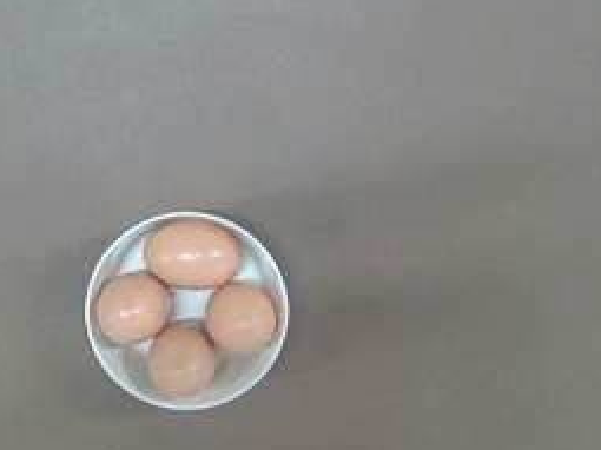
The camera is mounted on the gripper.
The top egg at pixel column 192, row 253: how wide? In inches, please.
2.1 inches

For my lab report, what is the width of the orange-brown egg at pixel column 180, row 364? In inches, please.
1.5 inches

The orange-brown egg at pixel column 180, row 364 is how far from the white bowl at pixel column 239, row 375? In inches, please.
1.5 inches

